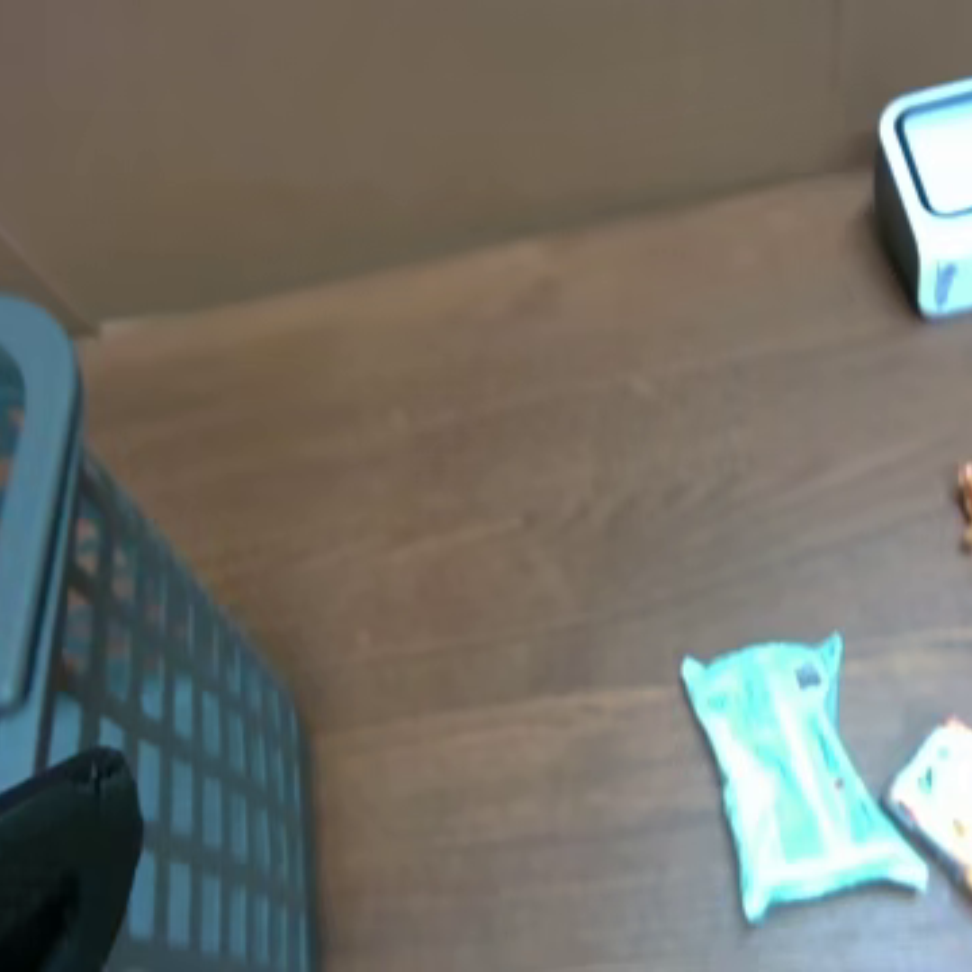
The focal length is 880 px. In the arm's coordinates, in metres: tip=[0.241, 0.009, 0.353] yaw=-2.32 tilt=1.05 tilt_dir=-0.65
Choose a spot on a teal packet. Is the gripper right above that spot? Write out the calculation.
Teal packet: pixel (795, 770)
Spot straight below the gripper: below the image
Offset right in the image ≈ 0.044 m
Offset up in the image ≈ 0.095 m
Image right, in the arm's axes = (cos(yaw), sin(yaw)) = (cos(-2.32), sin(-2.32)) = (-0.681, -0.732)
Image up, in the arm's axes = (-sin(yaw), cos(yaw)) = (0.732, -0.681)
Move = offset right × image right + offset up × image up = 0.044 × (-0.681, -0.732) + 0.095 × (0.732, -0.681) = (0.040, -0.097) m
Target = tip + move = (0.241, 0.009) + (0.040, -0.097) = (0.281, -0.088) m
Length of the move = √(0.040² + (-0.097)²) = 0.105 m
Lined up (within 0.02 m)? 0.105 ≥ 0.02, so no
